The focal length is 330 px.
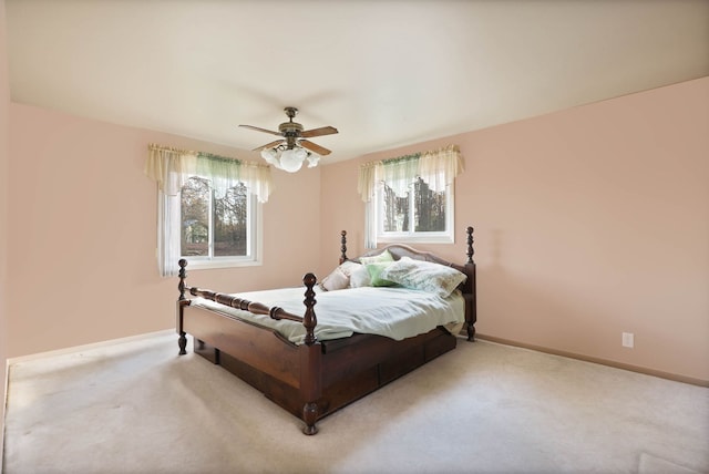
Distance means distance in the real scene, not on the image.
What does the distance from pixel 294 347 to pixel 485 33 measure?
7.62ft

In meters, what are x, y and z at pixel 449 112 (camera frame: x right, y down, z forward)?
(0.97, -1.28, 3.36)

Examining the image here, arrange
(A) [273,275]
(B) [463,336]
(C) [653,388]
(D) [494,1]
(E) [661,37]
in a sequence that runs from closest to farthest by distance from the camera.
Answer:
(D) [494,1] < (E) [661,37] < (C) [653,388] < (B) [463,336] < (A) [273,275]

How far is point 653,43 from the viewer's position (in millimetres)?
2174

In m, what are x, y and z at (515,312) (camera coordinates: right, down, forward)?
(1.79, 0.84, 3.64)

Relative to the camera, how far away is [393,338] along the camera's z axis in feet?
8.55

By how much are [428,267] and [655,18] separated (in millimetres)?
2674

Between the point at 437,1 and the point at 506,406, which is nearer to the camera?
the point at 437,1

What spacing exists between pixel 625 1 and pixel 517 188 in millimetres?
2009

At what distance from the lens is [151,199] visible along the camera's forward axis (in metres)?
3.89

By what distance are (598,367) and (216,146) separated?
16.3 ft

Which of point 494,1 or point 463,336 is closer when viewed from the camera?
point 494,1

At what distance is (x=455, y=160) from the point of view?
158 inches

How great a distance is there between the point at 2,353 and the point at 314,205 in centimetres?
423

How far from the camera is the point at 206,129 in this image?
3846mm

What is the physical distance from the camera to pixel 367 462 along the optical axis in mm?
1756

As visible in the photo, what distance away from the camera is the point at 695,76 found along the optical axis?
8.66 ft

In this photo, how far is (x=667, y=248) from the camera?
2.79 m

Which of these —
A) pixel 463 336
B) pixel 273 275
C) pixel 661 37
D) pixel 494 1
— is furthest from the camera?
pixel 273 275

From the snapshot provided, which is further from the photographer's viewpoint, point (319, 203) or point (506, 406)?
point (319, 203)

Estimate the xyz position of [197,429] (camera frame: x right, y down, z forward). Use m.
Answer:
(-0.98, 1.20, 2.05)

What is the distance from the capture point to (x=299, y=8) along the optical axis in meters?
1.83

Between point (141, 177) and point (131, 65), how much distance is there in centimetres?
172
